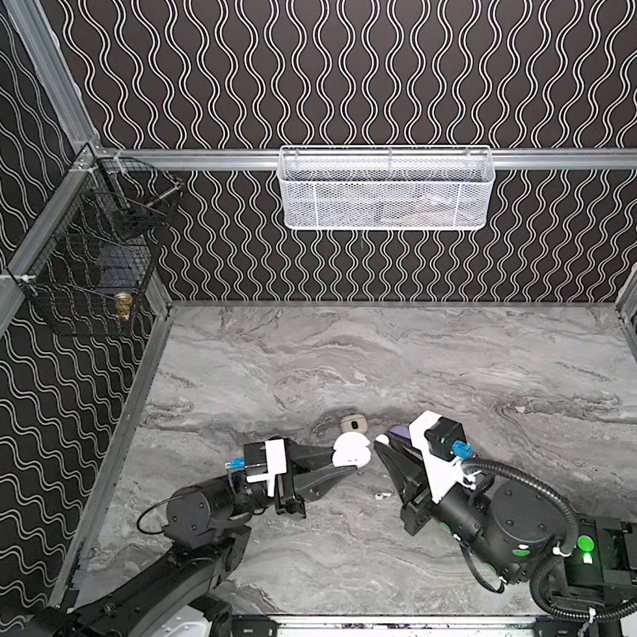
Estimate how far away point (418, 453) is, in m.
0.484
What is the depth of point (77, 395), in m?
0.919
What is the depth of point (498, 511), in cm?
42.4
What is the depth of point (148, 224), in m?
0.924
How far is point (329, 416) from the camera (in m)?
1.020
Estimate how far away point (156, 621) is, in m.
0.517
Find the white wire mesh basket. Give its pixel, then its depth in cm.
(323, 189), 103.9 cm
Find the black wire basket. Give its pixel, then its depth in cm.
(86, 269), 95.2 cm
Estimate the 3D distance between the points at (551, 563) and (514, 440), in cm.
55.7
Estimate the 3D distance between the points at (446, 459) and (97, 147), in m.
0.893
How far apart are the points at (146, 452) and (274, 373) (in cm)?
30.6
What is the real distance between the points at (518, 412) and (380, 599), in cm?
47.3
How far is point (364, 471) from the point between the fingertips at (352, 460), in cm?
2.1
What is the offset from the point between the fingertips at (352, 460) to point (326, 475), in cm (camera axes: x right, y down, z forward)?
-3.2, 1.4, -1.8
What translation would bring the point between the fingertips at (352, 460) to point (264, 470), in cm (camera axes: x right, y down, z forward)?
-9.8, -0.5, -7.4
